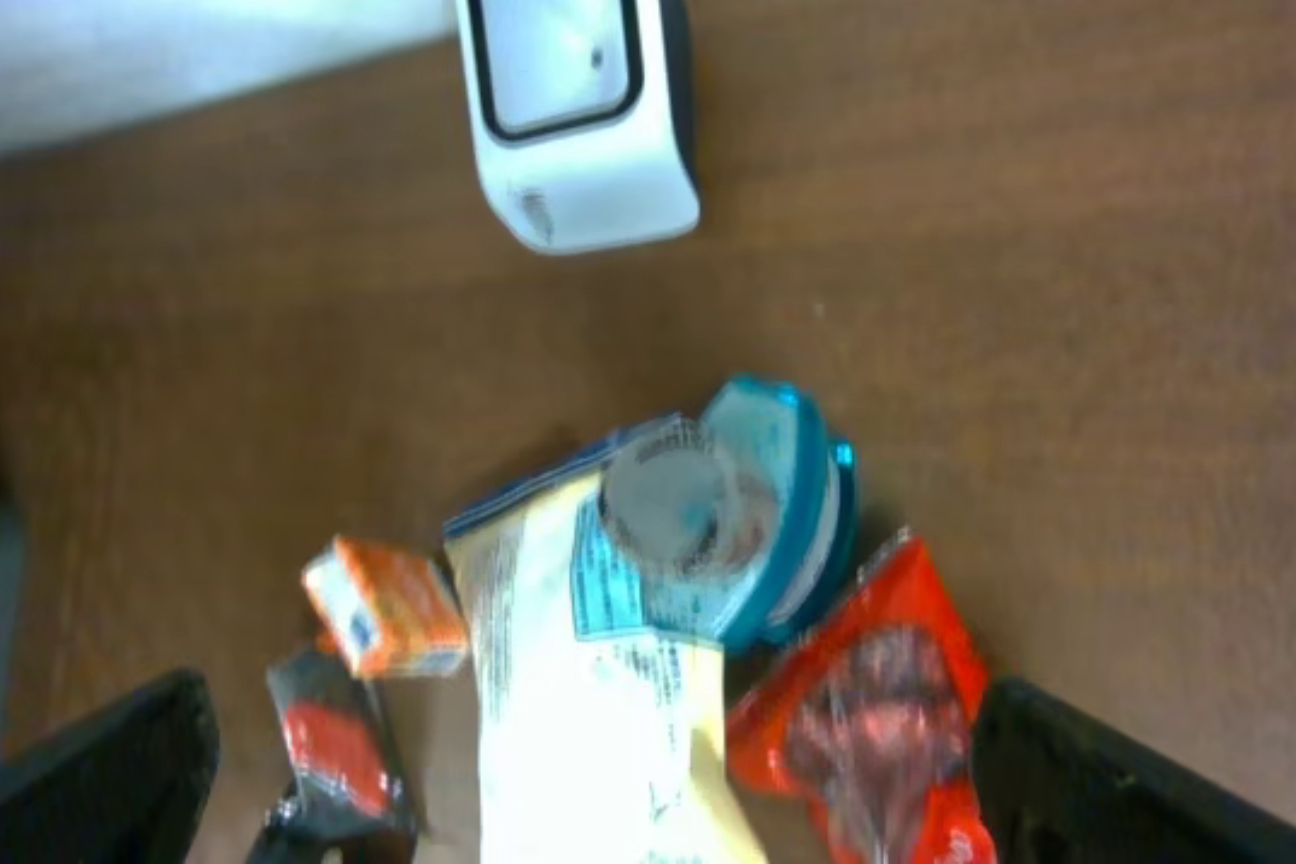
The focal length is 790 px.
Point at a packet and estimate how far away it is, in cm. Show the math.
Pixel: (372, 585)
Edges: (346, 539), (426, 674)
Size in pixels = sqrt((426 - 346)^2 + (674 - 539)^2) = 157 px
Real size: about 6.6 cm
Depth = focal length * real size / size in pixels = 790 * 6.6 / 157 = 33.2 cm
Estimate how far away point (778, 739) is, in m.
0.273
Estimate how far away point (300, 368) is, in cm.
44.8
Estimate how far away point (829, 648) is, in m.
0.272
